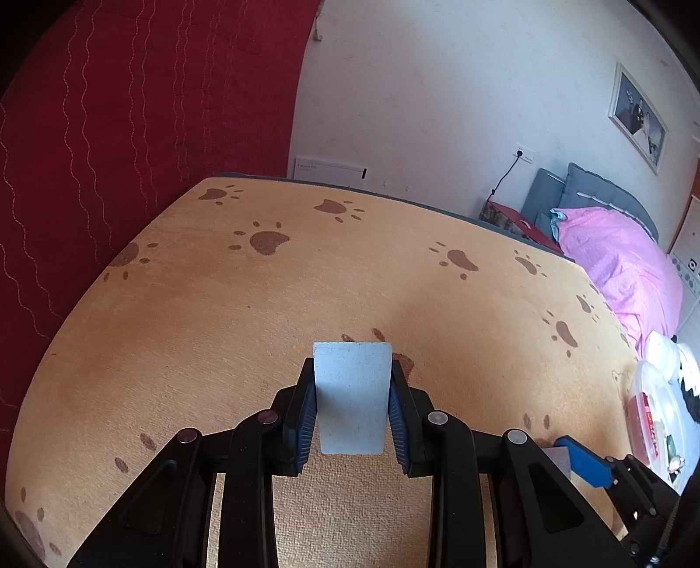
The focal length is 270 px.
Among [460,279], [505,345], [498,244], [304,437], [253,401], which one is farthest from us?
[498,244]

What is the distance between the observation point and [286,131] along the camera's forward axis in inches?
43.01

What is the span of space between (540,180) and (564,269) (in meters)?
1.43

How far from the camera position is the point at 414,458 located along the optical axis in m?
0.07

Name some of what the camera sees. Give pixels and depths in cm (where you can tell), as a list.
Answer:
- pale grey-blue block [352,393]: 10.1 cm
- orange paw-print cloth [306,297]: 20.9 cm
- clear tub [652,420]

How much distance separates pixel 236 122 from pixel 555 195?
5.852 feet

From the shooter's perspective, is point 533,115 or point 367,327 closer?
point 367,327

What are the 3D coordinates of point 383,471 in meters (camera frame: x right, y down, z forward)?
(0.018, 0.096, 0.124)

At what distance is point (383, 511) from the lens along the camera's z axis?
107 mm

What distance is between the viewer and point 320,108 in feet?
3.85

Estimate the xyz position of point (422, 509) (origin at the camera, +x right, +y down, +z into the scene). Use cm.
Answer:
(3.9, 11.6, 10.9)

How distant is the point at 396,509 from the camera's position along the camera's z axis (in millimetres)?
108

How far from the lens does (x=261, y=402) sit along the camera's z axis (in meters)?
0.14

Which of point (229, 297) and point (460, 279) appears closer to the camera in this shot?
point (229, 297)

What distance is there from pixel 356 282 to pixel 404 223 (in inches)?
5.85

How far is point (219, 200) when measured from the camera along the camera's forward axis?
0.994ft

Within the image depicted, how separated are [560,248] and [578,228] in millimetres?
179

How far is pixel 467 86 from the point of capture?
1.04 meters
